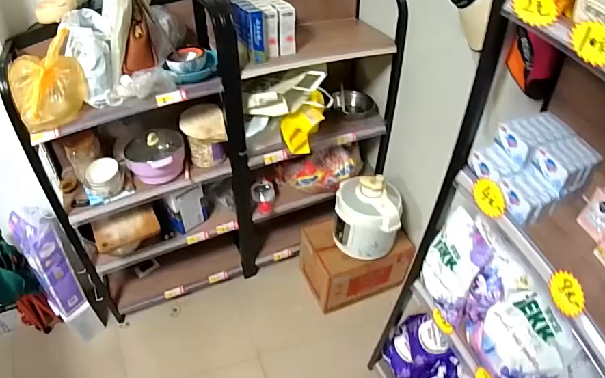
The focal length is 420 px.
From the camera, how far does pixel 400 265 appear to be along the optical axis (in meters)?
1.924

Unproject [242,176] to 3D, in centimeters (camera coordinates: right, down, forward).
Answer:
(-23.0, -5.0, 161.4)

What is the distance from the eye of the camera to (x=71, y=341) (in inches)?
67.14

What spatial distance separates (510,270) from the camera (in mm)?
942

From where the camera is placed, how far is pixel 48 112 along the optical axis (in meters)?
1.051

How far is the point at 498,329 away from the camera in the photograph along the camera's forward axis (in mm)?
973

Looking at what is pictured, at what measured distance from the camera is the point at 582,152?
0.840m

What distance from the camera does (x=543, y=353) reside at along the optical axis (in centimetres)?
86.1

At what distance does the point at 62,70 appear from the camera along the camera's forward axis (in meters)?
1.047

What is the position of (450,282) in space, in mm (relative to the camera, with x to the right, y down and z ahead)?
(405, 238, 1061)

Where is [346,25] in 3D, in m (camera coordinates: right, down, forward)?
(0.206, -0.709, 1.718)

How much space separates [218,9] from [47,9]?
0.583m

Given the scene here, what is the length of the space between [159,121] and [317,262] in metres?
0.915

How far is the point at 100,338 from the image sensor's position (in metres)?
1.737
